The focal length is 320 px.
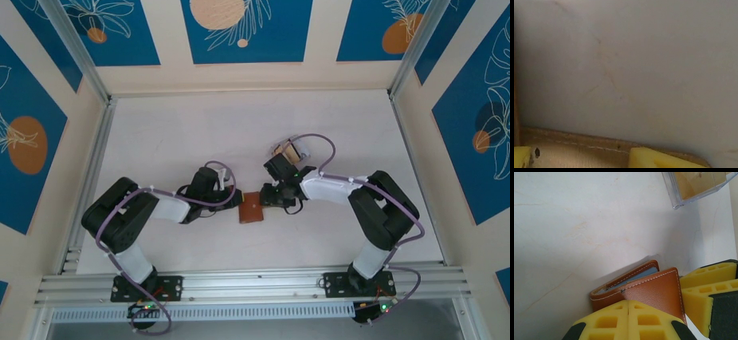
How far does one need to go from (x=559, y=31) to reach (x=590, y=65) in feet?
0.044

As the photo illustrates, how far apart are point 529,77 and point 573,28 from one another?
2.2 cm

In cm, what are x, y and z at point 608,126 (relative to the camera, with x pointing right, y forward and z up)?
(-0.6, 9.8, -1.3)

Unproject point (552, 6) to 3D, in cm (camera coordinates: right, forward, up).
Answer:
(-2.1, 8.9, 2.2)

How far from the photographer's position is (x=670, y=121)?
0.093 m

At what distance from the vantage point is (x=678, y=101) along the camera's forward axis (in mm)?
90

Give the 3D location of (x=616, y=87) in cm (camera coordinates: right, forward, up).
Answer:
(-0.3, 9.3, -0.1)

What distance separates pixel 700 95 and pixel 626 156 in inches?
1.12

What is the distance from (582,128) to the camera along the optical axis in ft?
0.330

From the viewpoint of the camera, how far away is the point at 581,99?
0.097 metres

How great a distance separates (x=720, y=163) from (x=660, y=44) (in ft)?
0.119

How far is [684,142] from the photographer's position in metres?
0.094

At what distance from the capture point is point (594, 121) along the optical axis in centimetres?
9.9

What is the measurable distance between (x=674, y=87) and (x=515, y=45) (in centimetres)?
4.9

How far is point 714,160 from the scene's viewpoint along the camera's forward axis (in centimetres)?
9.4

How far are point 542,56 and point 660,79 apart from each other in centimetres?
3.6

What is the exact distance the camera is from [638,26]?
8.5 cm

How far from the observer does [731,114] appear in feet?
0.290
